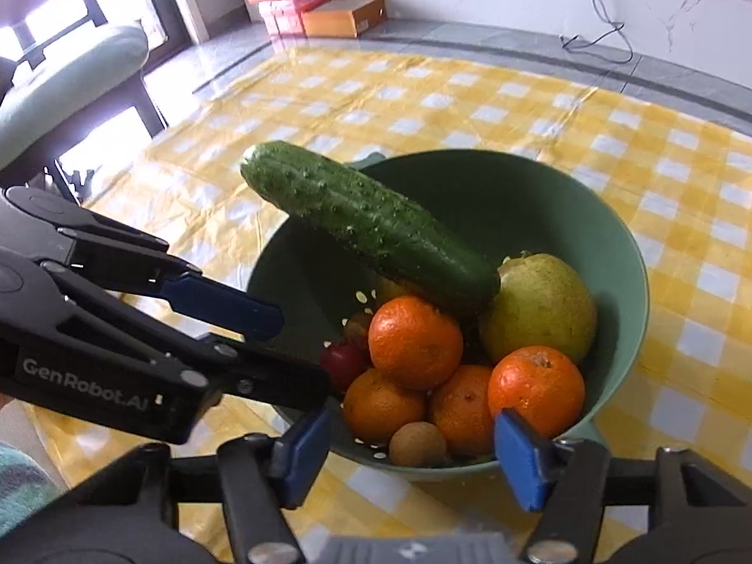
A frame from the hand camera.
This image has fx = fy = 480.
Which half of the picture (right or left) would you mask so that the part of the green bowl at [507, 205] disappears?
Answer:
right
In standard image coordinates, is the x value of the tangerine at [539, 383] greater than half the image width?
Answer:
yes
If this photo were mirrored left-to-right, would the tangerine at [539, 383] then appear to the left of the cucumber?
Answer:
yes
Suppose the cucumber slid a tiny bit right within the picture. Would its on-screen distance from the yellow-green fruit at [542, 303] grow?
Answer:
no
Copying the photo's arrangement of the yellow-green fruit at [542, 303] and the small brown round fruit at [415, 446] onto a shelf, which side would the yellow-green fruit at [542, 303] occupy, left or right?
Answer:
right
